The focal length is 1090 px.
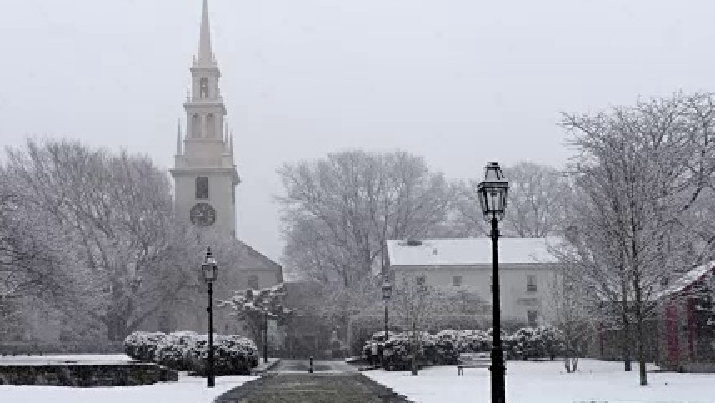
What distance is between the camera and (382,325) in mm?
59007

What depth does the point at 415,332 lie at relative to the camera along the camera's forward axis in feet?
135

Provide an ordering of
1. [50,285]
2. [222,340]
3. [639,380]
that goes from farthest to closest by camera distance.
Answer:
[50,285] → [222,340] → [639,380]

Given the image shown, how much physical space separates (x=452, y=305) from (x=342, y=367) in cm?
1499

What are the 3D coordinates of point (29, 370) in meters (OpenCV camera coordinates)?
(-8.80, 4.54, 28.81)

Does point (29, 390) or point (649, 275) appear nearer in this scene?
point (29, 390)

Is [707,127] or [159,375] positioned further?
[707,127]

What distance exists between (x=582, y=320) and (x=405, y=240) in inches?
1605

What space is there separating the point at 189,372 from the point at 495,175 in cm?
2449

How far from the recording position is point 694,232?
4078 centimetres

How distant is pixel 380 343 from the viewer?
47.5 metres

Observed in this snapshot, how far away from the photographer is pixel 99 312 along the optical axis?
66.9 metres

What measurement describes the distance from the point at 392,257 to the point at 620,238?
46.3 meters

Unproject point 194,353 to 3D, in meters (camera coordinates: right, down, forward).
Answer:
(-5.79, 5.40, 38.29)

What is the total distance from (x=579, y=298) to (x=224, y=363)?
12.8m

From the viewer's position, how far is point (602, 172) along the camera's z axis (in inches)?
1383

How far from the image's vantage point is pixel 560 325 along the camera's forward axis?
40621 mm

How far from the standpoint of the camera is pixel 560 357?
51326 mm

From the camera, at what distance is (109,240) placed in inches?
2766

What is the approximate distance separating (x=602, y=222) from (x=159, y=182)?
4926 centimetres

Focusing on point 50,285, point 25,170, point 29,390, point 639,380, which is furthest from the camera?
point 25,170

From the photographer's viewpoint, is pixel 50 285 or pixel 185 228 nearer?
pixel 50 285

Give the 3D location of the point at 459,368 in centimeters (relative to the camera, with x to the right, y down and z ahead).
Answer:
(365, 602, 3923)
